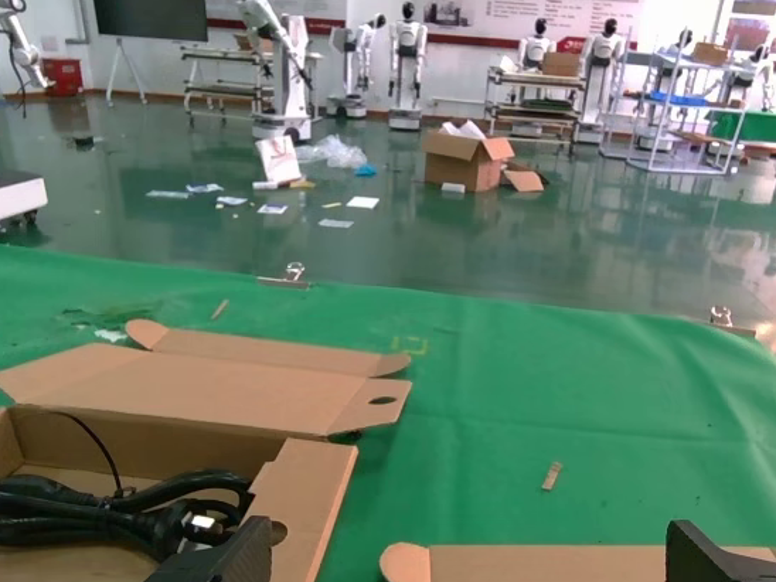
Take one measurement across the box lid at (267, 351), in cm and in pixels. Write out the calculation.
Physical size ≈ 29.4 cm
Endpoints: (128, 333), (403, 369)
Size in the image = √((403 − 128)² + (369 − 333)²) = 277 px
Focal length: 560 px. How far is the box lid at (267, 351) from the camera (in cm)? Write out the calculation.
Depth = focal length × physical size / size in the image = 560 × 29.4 / 277 = 59.4 cm
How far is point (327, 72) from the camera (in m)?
5.874
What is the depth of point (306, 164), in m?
4.489
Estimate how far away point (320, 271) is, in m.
2.766
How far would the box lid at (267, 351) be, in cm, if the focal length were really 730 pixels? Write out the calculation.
Depth = focal length × physical size / size in the image = 730 × 29.4 / 277 = 77.5 cm
